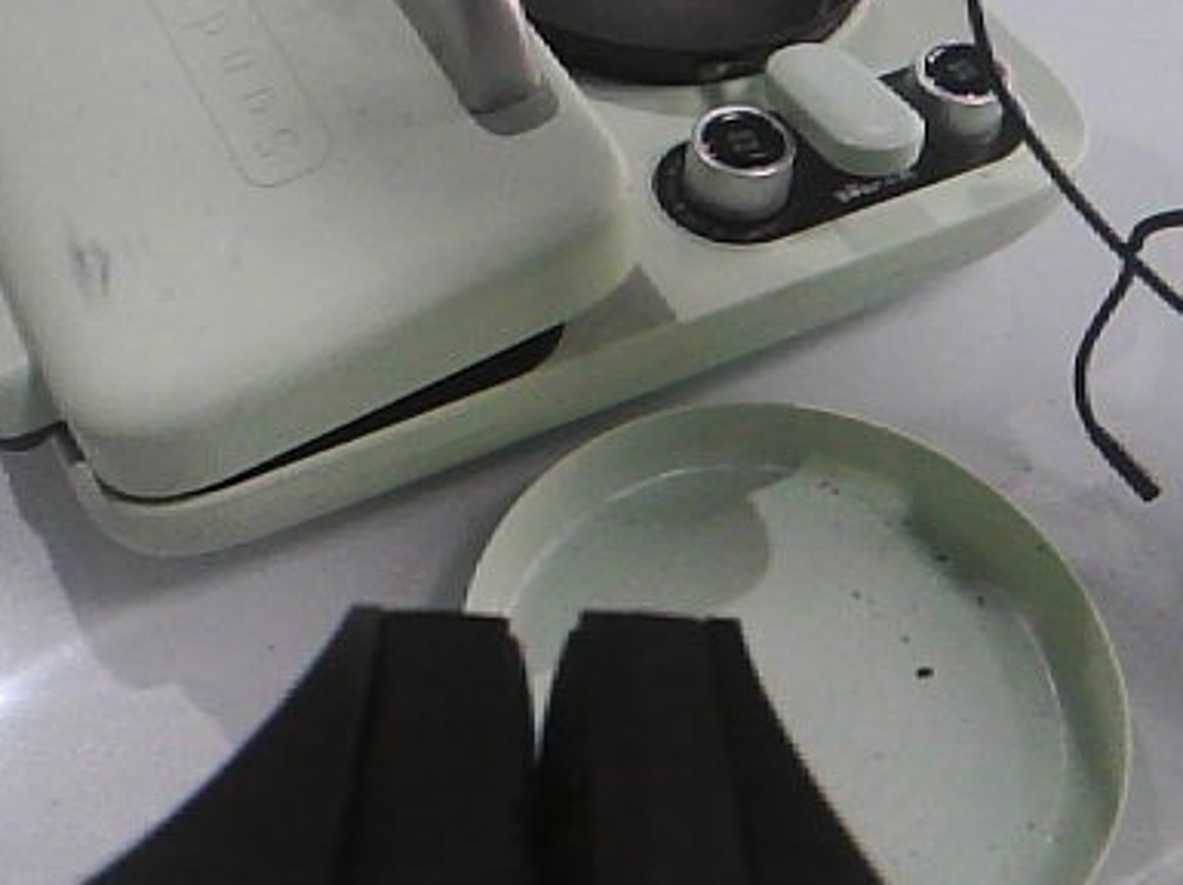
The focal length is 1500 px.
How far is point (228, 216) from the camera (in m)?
0.402
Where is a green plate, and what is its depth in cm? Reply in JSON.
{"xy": [935, 662], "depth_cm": 44.0}
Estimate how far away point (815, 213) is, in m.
0.474
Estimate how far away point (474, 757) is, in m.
0.095
